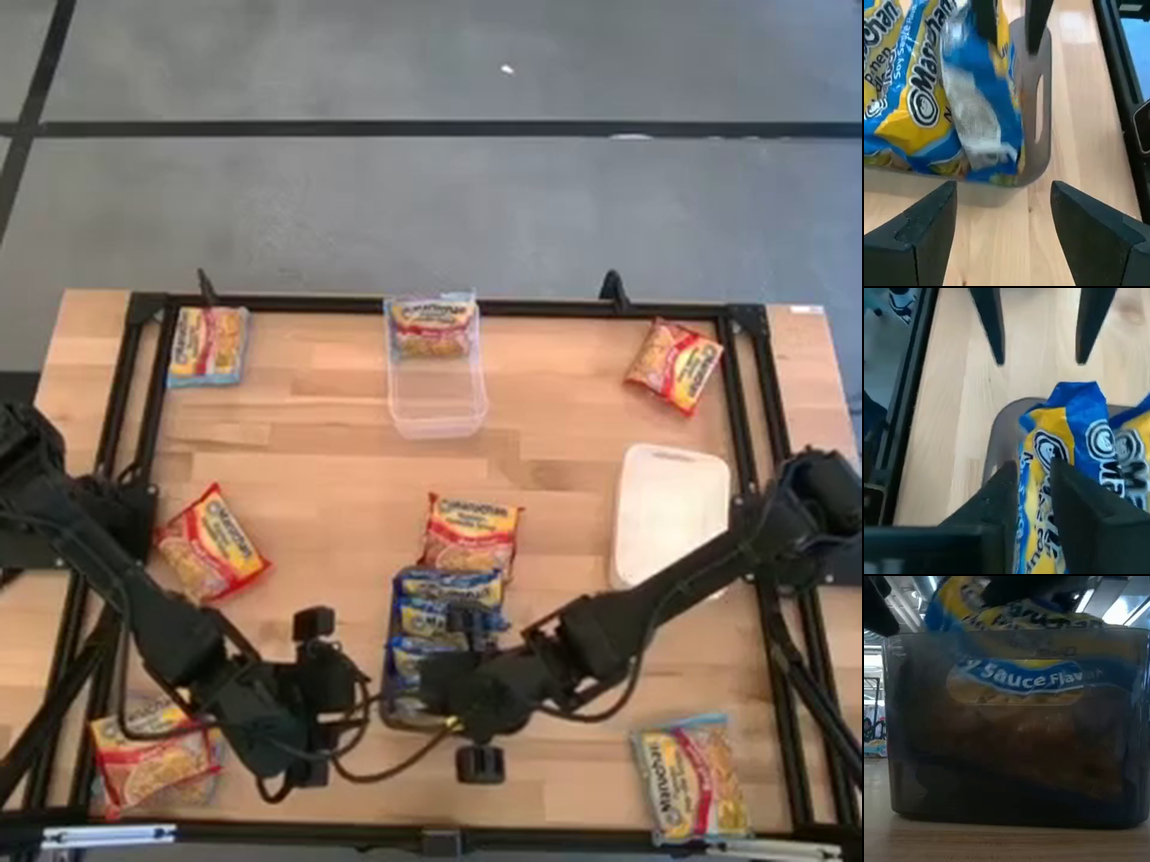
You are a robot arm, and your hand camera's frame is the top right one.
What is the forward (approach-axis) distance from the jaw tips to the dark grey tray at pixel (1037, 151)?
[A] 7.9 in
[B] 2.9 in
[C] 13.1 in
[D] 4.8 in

D

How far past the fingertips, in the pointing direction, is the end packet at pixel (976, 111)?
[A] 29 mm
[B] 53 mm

A

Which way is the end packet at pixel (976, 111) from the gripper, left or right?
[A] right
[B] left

B

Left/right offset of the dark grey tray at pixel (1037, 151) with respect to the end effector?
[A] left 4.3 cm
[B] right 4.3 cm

B

